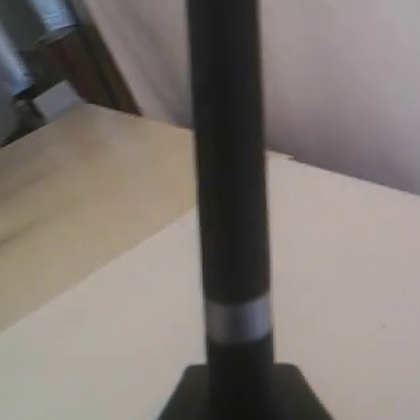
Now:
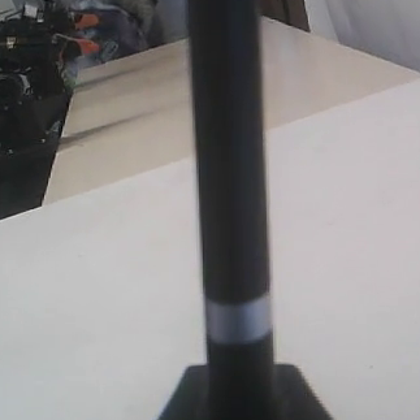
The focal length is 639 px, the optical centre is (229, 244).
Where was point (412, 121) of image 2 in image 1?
[285, 206]
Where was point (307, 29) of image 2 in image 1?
[140, 113]
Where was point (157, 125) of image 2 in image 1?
[30, 249]
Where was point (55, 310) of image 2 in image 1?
out of view
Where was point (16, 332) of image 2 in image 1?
out of view
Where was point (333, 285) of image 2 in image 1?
hidden
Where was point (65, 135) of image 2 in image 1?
out of view
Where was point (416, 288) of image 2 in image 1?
[360, 387]
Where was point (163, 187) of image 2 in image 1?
[67, 324]
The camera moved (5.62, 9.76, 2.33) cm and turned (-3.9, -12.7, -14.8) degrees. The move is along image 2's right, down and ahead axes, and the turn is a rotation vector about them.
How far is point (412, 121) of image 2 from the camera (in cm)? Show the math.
Same point in image 1: (285, 206)
Lens distortion: small
Without the rotation = (285, 206) rotated by (3.9, 12.7, 14.8) degrees = (446, 195)
Disparity in y = 195 - 121 = 74 px
Pixels from centre = 195 - 244 = -49 px
Depth = (focal length × move down - pixels from centre × move ahead) / disparity = (639 × 9.76 - (-49) × 2.33) / 74 = (6236.64 - (-114.17)) / 74 = 6350.81 / 74 = 85.8 cm
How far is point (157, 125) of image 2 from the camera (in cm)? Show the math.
Same point in image 1: (30, 249)
Lens distortion: small
Without the rotation = (30, 249) rotated by (3.9, 12.7, 14.8) degrees = (186, 175)
Disparity in y = 175 - 125 = 50 px
Pixels from centre = 175 - 244 = -69 px
Depth = (focal length × move down - pixels from centre × move ahead) / disparity = (639 × 9.76 - (-69) × 2.33) / 50 = (6236.64 - (-160.77)) / 50 = 6397.41 / 50 = 127.9 cm
